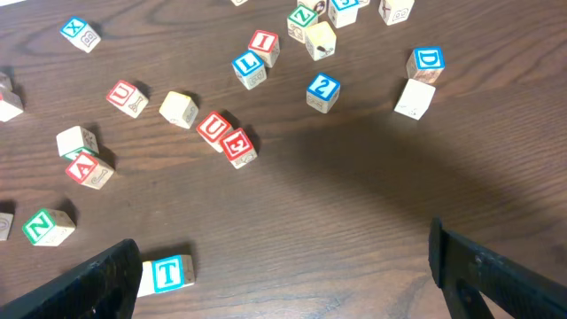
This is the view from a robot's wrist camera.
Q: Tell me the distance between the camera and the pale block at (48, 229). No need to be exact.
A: 30 cm
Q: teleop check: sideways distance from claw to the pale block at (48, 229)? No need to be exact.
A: left 25 cm
